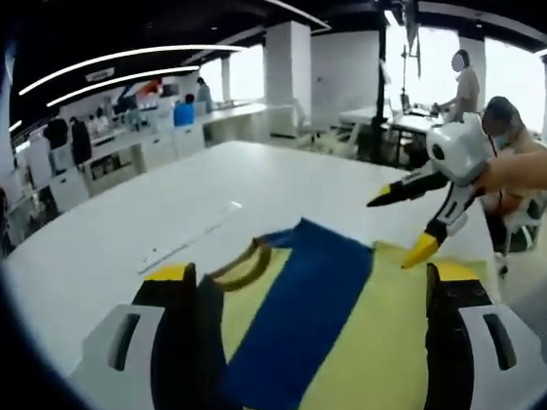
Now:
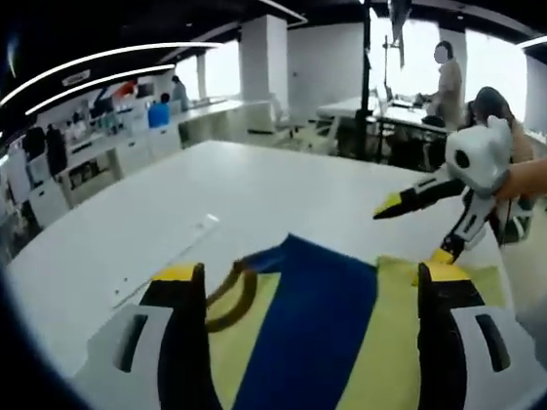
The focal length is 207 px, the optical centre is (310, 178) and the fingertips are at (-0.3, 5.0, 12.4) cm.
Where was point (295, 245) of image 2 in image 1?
[307, 227]
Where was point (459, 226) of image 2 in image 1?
[441, 213]
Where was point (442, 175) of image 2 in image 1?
[426, 169]
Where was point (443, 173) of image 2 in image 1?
[427, 167]
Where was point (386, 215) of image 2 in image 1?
[378, 203]
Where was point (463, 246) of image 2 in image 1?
[446, 231]
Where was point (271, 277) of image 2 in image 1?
[283, 251]
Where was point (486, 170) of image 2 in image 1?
[460, 161]
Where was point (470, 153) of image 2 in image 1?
[444, 146]
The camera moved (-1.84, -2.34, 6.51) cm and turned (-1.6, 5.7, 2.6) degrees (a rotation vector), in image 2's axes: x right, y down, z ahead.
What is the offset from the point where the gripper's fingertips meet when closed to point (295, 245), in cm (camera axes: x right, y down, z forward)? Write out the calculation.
Same point in image 1: (307, 227)
Lens distortion: small
With the camera's turn undone = (307, 227) rotated by (1.6, -5.7, -2.6) degrees = (288, 222)
Disparity in y = 222 − 245 = -23 px
Pixels from centre = 222 − 178 = 44 px
Depth = (focal length × move down − pixels from centre × move ahead) ÷ disparity = (207 × (-2.34) − 44 × 6.51) ÷ (-23) = (-484.38 − 286.44) ÷ (-23) = -770.82 ÷ (-23) = 33.5 cm
Right of the camera ≈ -2.4 cm
Down from the camera ≈ 11.2 cm
From the fingertips = (right, down, depth) − fingertips = (-2.4, 11.2, 33.5) − (-0.3, 5.0, 12.4) = (-2.1, 6.2, 21.1) cm
Between the fingers? no
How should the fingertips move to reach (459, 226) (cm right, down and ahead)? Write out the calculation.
Same point in image 1: (441, 213)
Lens distortion: too large to triangulate
Depth by eye ≈ 18.5 cm
Right of the camera ≈ 17.0 cm
Down from the camera ≈ 5.5 cm
From the fingertips = (right, down, depth) − fingertips = (17.0, 5.5, 18.5) − (-0.3, 5.0, 12.4) = (17.3, 0.5, 6.1) cm
Between the fingers? no
